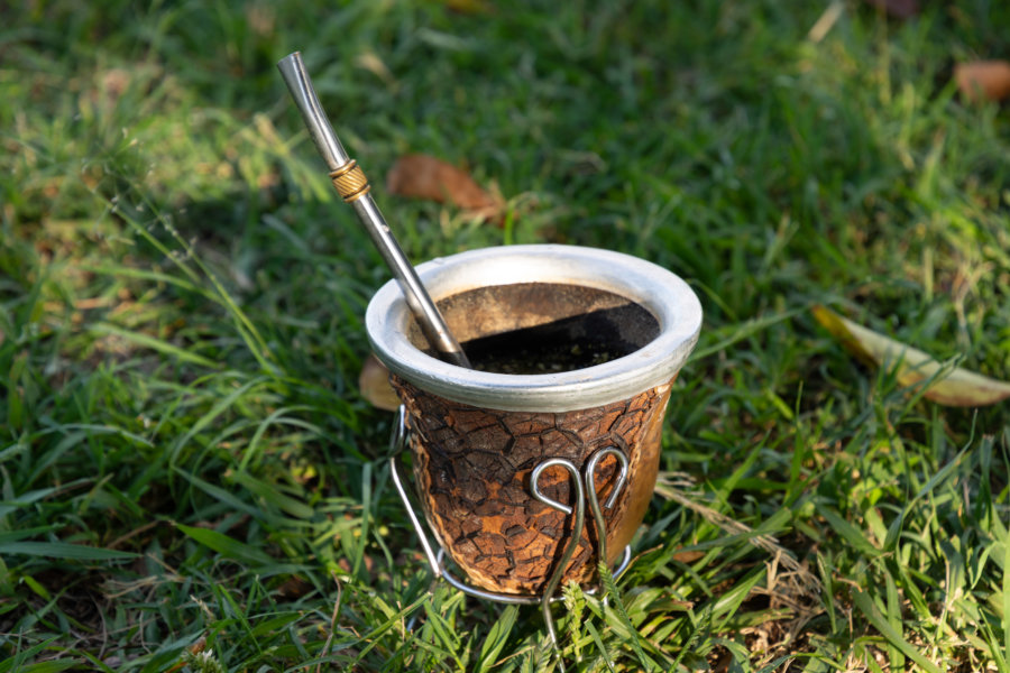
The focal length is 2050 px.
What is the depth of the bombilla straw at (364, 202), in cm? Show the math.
Edge pixels: (283, 59), (450, 363)
Physical size ~ 10.6 cm
Apparent size = sqrt((450 - 283)**2 + (363 - 59)**2) = 347 px
Distance = focal length * physical size / apparent size = 2050 * 10.6 / 347 = 62.6 cm
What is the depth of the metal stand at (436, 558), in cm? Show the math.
Edge pixels: (401, 405), (564, 672)
Physical size ~ 9.6 cm
Apparent size = sqrt((564 - 401)**2 + (672 - 405)**2) = 313 px
Distance = focal length * physical size / apparent size = 2050 * 9.6 / 313 = 62.9 cm
